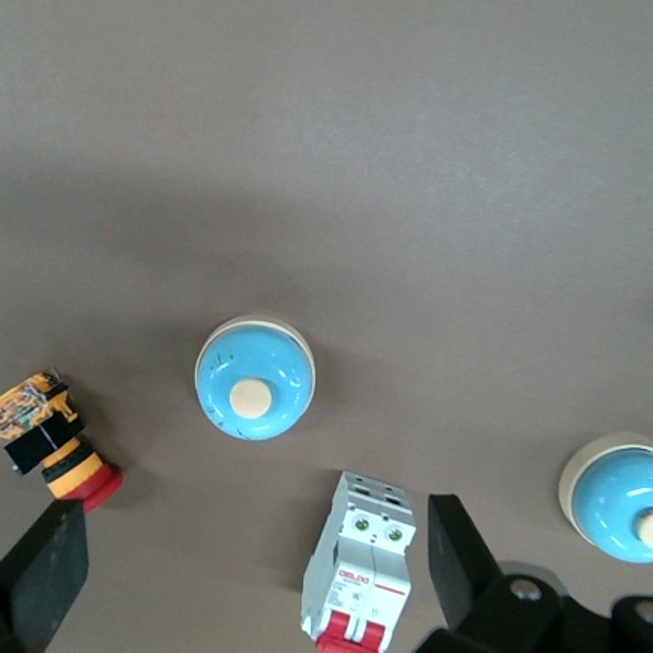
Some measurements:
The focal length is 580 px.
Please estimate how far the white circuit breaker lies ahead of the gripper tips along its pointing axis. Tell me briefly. 95 mm in the pointing direction.
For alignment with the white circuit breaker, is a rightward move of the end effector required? yes
